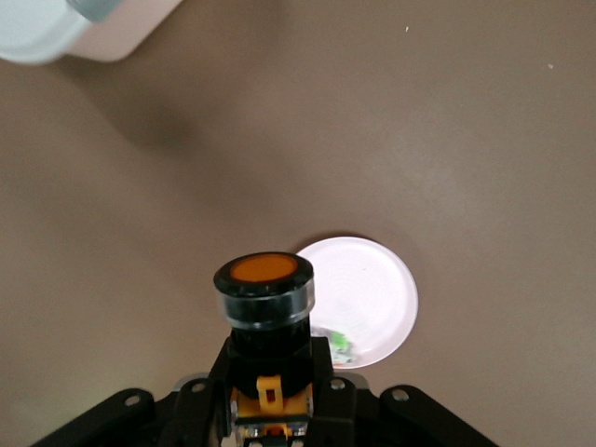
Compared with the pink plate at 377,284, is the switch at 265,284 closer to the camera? Yes
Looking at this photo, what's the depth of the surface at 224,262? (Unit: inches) Roughly 19 in from the viewpoint.
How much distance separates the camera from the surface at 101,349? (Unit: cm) Approximately 52 cm.
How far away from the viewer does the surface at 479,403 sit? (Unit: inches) Estimated at 20 in.
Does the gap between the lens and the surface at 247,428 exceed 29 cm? No
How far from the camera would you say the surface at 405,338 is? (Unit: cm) I'd estimate 47 cm.
